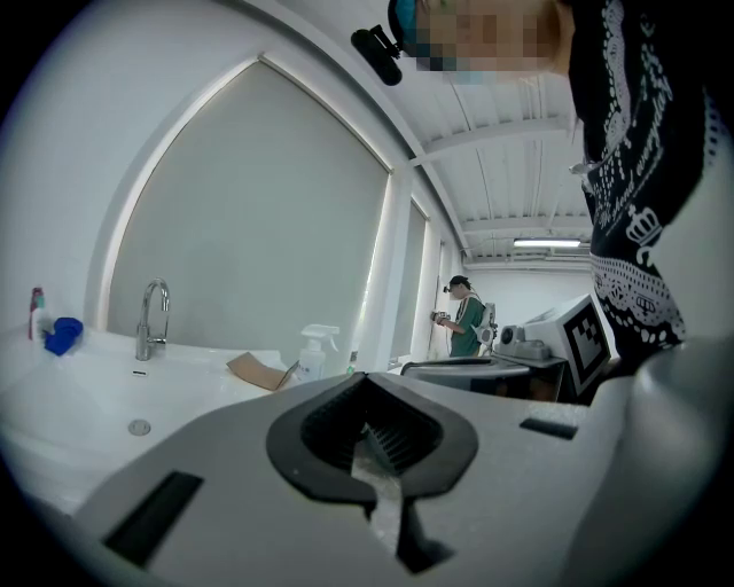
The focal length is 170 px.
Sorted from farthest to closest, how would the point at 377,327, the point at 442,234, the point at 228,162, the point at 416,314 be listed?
the point at 442,234, the point at 416,314, the point at 377,327, the point at 228,162

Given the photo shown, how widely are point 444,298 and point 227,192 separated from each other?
3.067 metres

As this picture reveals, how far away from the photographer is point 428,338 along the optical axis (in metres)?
2.126

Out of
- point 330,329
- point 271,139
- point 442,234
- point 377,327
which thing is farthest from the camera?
point 442,234

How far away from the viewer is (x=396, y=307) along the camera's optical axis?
1.493 m

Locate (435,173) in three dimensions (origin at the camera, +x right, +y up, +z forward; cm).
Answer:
(80.5, 134.7, 171.2)

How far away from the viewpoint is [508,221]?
7.472 ft

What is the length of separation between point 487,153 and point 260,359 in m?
2.658

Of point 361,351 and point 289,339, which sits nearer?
point 289,339

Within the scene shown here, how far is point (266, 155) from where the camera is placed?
0.734m

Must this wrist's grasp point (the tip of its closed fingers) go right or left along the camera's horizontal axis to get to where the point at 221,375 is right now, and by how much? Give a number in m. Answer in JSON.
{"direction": "left", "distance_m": 0.480}

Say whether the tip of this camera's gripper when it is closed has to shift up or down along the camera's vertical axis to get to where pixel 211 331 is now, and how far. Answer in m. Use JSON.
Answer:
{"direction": "down", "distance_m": 0.142}

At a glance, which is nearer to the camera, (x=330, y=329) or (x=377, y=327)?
(x=330, y=329)

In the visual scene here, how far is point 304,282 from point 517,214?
327.2 centimetres

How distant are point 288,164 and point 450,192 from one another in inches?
87.57

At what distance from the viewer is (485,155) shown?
142.7 centimetres

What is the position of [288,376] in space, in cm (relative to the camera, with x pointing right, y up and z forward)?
(-26.5, -30.0, 52.4)

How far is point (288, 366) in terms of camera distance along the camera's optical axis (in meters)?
0.930

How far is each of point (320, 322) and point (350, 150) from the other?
138.8 cm

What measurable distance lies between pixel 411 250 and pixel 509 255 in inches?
104.50

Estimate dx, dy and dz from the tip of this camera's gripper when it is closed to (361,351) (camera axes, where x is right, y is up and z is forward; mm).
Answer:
(-43, -466, 1275)

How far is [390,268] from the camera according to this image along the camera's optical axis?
4.654 ft

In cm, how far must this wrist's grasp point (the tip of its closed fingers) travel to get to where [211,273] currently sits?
87.1

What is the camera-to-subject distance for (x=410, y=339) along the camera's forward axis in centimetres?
213.9

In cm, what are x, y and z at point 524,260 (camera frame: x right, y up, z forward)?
(312.6, 55.9, 267.5)

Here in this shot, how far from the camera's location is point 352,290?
4.382 ft

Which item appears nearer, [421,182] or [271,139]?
[271,139]
